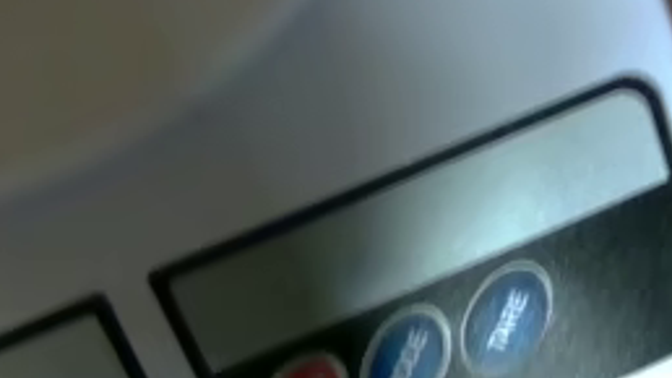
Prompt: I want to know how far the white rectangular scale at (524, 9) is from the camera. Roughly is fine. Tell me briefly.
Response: I'd say 0.10 meters.

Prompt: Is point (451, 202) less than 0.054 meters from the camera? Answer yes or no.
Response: no

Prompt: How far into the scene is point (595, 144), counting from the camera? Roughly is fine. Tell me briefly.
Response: Roughly 0.10 meters.

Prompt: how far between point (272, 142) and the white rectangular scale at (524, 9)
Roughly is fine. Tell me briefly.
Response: That's roughly 0.03 meters.

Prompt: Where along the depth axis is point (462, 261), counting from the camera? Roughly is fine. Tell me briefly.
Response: That's 0.10 meters.

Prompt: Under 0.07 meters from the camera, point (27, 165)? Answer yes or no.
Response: no

